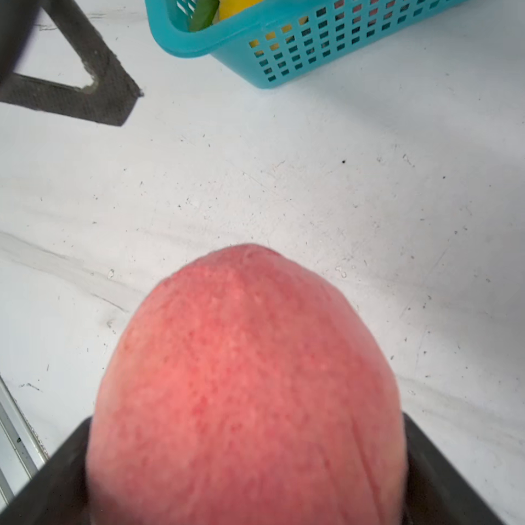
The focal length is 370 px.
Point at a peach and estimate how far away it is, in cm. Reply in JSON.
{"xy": [248, 453], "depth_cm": 5.7}
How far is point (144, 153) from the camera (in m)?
0.331
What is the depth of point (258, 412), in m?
0.059
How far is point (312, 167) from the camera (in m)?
0.273
